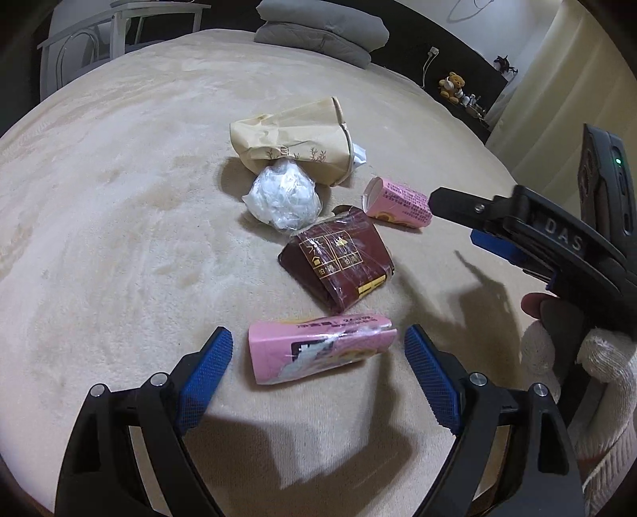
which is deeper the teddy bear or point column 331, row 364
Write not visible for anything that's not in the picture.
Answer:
In terms of distance to the camera, between the teddy bear and point column 331, row 364 the larger belongs to the teddy bear.
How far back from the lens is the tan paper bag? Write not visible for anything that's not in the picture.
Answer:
The distance between the lens and the tan paper bag is 154 millimeters.
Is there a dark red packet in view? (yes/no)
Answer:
yes
